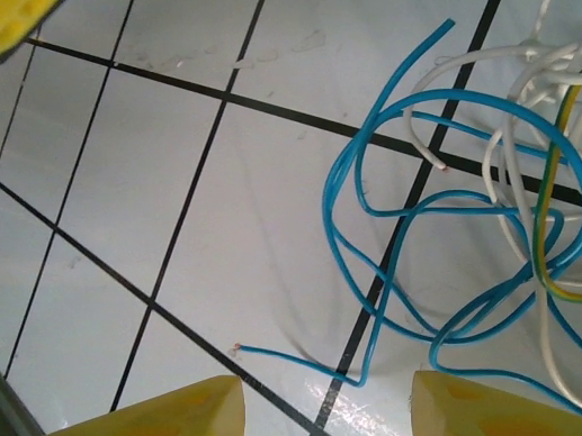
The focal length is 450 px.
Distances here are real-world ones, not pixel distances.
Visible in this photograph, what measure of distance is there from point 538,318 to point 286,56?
0.133 m

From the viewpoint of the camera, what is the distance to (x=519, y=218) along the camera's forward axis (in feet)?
0.397

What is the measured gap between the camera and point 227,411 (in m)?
0.079

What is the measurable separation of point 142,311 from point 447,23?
0.174 m

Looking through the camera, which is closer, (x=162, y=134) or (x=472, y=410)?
(x=472, y=410)

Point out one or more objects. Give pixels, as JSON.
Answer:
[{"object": "cables", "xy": [498, 219]}]

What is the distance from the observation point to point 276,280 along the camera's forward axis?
168 mm

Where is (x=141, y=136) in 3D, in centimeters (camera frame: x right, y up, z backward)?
(-7.6, 4.1, -23.1)

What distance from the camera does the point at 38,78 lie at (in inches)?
12.12

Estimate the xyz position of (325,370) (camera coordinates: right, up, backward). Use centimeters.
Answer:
(1.2, -5.2, -14.9)

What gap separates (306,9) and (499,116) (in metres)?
0.092

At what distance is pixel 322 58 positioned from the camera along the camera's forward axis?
172mm

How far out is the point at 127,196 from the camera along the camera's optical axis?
0.230 meters

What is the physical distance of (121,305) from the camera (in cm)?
22.0

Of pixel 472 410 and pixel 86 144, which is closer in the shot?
pixel 472 410

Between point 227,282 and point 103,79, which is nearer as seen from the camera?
point 227,282

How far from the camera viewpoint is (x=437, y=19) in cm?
14.7

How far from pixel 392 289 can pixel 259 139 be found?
0.083m
